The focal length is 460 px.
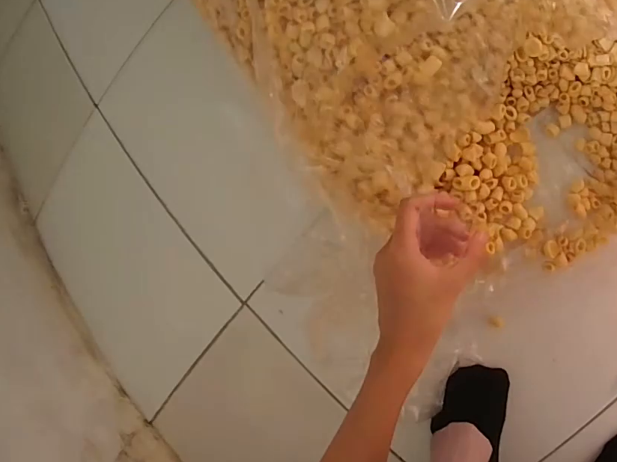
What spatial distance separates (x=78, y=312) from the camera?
677 millimetres

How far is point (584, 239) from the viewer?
0.396 metres

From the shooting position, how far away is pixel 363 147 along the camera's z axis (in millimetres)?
414

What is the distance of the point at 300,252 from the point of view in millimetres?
437

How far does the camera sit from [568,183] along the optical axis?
1.398 ft

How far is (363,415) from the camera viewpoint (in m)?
0.324

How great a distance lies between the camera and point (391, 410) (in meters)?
0.324

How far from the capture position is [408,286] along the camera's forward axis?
0.325m

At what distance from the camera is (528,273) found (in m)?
0.421

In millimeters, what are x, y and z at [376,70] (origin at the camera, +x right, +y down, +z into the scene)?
(54, -140, 383)

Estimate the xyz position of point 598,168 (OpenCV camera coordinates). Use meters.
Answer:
(0.297, -0.071, 0.407)

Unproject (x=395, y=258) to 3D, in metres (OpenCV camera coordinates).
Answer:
(0.063, 0.020, 0.328)
